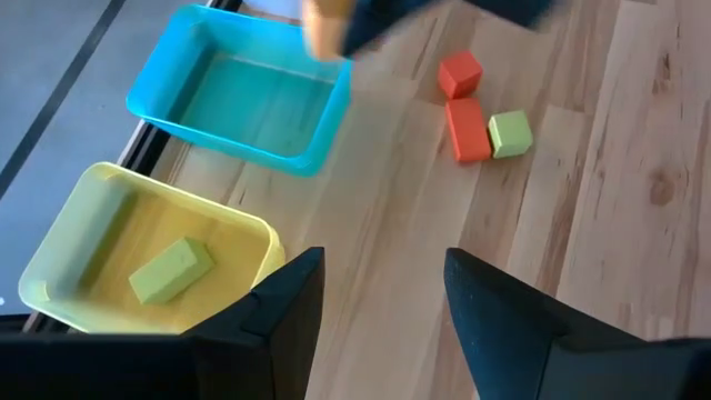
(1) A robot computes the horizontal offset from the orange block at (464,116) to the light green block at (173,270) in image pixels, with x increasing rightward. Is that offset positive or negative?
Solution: negative
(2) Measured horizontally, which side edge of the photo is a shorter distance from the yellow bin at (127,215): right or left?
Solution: left
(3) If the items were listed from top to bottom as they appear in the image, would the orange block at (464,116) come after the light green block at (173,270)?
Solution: no
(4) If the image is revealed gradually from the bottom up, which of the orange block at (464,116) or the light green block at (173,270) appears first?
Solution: the light green block
